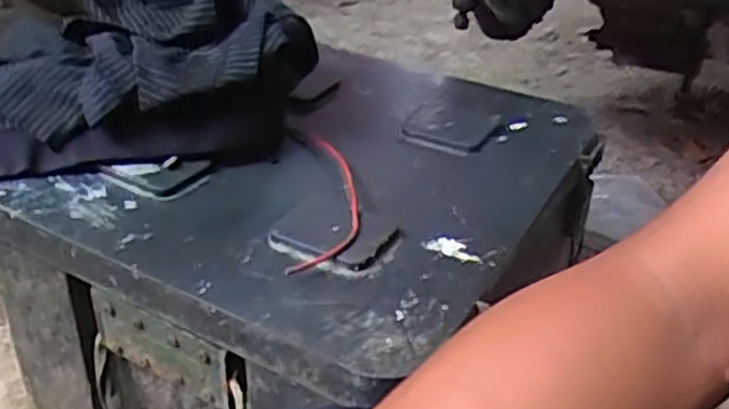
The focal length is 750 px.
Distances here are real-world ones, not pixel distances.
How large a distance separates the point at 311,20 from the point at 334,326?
4.242ft

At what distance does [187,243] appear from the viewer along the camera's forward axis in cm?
46.5

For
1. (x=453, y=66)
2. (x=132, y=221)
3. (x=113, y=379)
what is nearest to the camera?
(x=132, y=221)

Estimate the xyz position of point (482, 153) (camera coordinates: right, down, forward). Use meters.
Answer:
(0.092, -0.040, 0.579)

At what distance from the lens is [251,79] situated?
52.0 cm

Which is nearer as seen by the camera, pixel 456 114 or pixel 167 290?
pixel 167 290

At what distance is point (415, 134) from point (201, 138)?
17.2 cm

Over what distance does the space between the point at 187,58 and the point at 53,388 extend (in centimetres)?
27.2

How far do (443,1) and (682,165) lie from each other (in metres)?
0.726

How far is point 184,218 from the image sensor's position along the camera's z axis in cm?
48.8

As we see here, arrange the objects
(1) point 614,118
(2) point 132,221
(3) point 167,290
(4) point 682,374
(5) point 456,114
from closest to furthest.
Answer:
(4) point 682,374 → (3) point 167,290 → (2) point 132,221 → (5) point 456,114 → (1) point 614,118

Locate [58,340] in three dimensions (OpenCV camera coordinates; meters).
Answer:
(-0.218, 0.097, 0.533)

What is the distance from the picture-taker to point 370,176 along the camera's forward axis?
0.543 metres

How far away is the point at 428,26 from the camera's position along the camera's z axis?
157.0cm

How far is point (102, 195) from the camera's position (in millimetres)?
499

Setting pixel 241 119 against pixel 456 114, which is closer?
pixel 241 119

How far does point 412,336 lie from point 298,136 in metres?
0.233

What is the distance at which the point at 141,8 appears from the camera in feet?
2.021

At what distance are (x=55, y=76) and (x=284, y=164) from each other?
0.169 metres

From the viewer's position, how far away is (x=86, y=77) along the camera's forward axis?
0.510m

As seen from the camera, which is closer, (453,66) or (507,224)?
(507,224)

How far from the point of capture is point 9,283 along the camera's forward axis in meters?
0.535

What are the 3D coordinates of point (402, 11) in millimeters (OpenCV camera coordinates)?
(82, -421, 1627)
